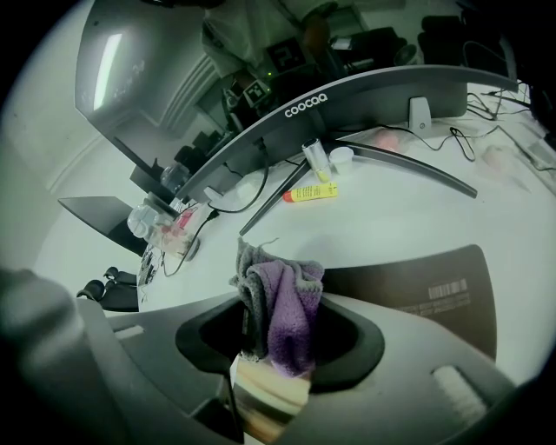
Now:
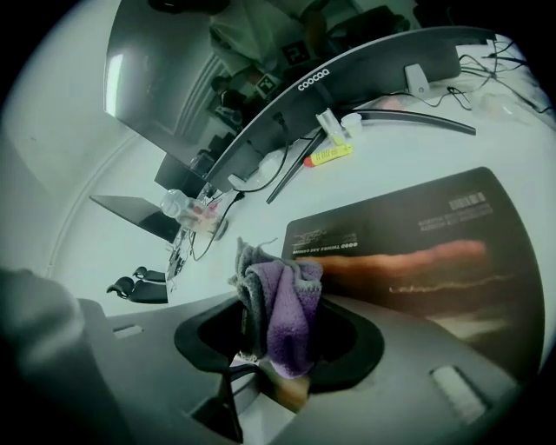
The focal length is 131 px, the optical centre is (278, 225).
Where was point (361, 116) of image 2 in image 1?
[353, 151]
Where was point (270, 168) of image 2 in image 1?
[247, 192]
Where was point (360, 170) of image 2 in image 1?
[342, 222]
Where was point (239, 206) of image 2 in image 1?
[212, 227]
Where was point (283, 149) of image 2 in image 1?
[264, 171]
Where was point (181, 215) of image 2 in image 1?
[148, 234]
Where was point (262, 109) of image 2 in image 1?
[243, 130]
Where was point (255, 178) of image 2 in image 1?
[232, 198]
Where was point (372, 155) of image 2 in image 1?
[358, 204]
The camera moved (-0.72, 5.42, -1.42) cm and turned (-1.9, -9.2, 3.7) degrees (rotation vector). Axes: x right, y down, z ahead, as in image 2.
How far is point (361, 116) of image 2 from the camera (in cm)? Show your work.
In image 1: (353, 151)
Lens distortion: too large to triangulate
Estimated depth ≈ 15.2 cm
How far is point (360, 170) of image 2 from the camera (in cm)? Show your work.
In image 1: (342, 222)
Lens distortion: too large to triangulate
Estimated depth ≈ 13.9 cm
